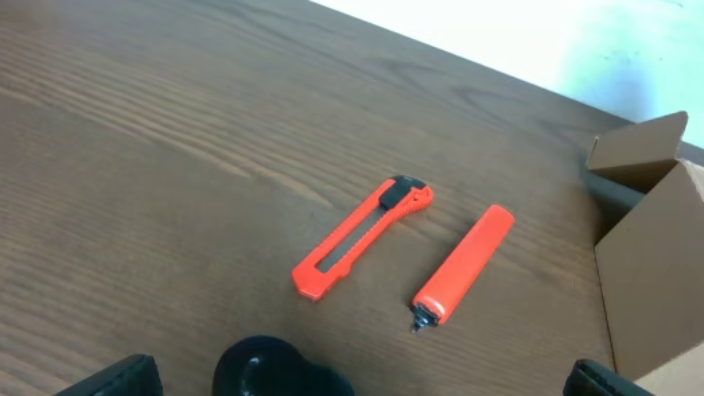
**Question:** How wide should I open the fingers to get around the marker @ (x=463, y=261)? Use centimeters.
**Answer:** 2.2 centimeters

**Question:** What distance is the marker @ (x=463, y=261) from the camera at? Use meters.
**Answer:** 0.270 meters

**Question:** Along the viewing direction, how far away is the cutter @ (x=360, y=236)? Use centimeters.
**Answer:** 29.4 centimeters

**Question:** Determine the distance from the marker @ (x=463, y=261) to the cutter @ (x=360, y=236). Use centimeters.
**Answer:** 7.0 centimeters

